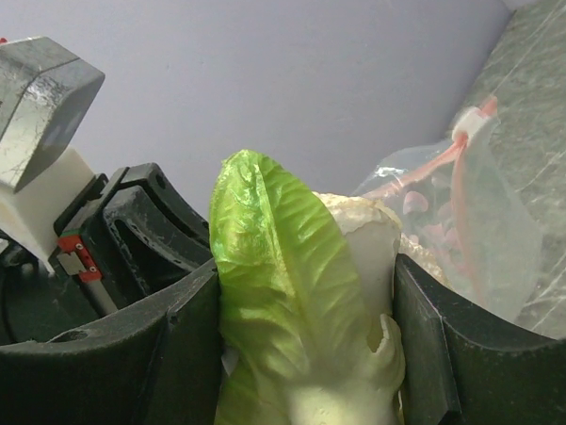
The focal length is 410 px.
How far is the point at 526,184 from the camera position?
47.4 centimetres

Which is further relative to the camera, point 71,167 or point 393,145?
point 393,145

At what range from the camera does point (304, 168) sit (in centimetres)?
70.5

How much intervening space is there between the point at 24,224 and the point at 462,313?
0.140m

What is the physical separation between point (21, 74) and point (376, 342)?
13.0cm

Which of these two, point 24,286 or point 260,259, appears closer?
point 260,259

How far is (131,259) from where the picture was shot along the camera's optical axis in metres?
0.169

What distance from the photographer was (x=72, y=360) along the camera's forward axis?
0.056m

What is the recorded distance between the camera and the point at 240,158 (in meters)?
0.130

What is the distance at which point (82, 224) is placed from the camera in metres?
0.155

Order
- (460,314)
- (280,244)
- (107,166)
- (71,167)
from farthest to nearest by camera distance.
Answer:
(107,166), (71,167), (280,244), (460,314)

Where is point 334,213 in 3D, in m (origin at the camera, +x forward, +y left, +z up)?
(0.129, -0.017, 0.000)

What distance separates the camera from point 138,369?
0.244 feet

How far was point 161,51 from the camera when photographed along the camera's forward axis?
0.636 m

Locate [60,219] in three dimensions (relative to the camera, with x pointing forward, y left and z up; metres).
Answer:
(0.162, 0.082, -0.002)

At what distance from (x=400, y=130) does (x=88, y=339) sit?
721 mm

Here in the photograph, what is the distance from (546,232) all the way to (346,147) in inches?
14.67

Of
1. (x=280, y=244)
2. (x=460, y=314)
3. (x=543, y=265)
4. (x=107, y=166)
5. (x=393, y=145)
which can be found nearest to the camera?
(x=460, y=314)

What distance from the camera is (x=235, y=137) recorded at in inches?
26.61

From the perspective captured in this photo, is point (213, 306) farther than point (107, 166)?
No

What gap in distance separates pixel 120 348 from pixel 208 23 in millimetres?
659

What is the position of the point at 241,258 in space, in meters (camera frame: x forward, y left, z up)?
(0.119, 0.011, -0.013)

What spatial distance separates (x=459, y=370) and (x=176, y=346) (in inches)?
2.28
